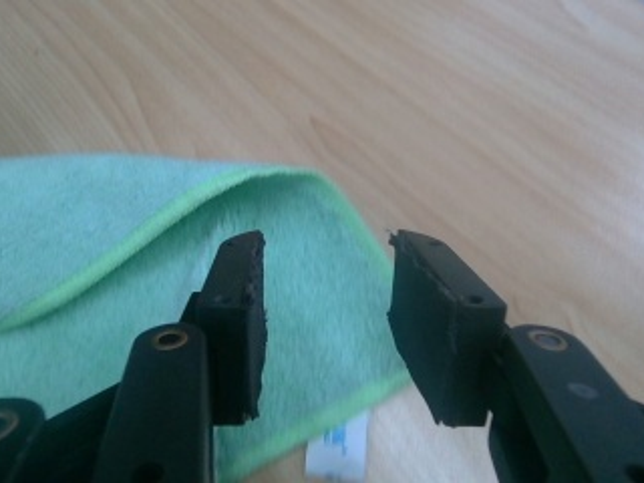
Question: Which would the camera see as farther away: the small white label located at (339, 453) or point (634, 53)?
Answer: point (634, 53)

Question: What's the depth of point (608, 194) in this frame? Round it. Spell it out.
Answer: twenty-one centimetres

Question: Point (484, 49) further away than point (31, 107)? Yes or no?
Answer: yes

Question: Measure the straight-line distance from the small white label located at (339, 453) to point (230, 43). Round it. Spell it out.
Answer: twenty-two centimetres

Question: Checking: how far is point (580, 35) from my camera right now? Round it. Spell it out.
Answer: twenty-six centimetres

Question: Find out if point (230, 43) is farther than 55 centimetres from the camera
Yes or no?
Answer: no

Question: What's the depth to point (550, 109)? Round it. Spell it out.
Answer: twenty-three centimetres

